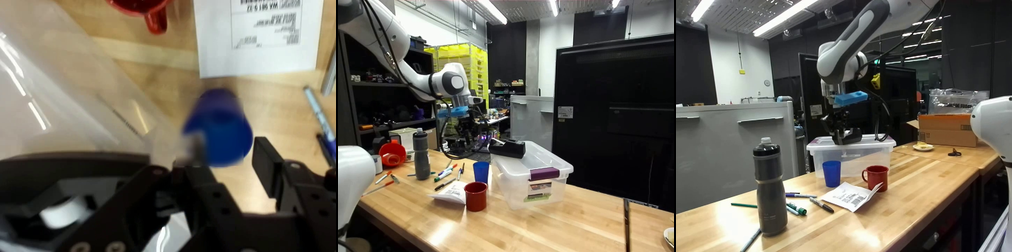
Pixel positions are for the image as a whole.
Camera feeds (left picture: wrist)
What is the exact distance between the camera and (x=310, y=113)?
0.338 m

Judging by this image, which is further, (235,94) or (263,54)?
(235,94)

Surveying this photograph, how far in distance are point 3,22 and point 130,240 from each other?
41.2 centimetres

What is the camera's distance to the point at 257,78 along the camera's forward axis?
0.334m

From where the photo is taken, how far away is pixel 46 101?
41.3cm

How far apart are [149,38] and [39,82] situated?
0.182 m

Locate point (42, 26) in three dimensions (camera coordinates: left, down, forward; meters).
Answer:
(0.175, -0.140, 0.373)

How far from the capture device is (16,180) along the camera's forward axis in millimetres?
223

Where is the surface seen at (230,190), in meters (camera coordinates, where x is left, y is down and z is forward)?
(-0.108, 0.111, 0.434)

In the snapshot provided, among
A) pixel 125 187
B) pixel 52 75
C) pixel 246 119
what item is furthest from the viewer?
pixel 52 75

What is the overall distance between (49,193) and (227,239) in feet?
0.582

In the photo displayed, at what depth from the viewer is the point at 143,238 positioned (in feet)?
0.349

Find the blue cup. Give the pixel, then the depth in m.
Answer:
(228, 140), 0.293 m

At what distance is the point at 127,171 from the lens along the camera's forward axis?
0.206 metres

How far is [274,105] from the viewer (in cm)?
34.5

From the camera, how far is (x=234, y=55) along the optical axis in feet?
1.080

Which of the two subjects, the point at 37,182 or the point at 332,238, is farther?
the point at 37,182

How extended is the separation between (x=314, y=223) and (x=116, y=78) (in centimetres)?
34.5
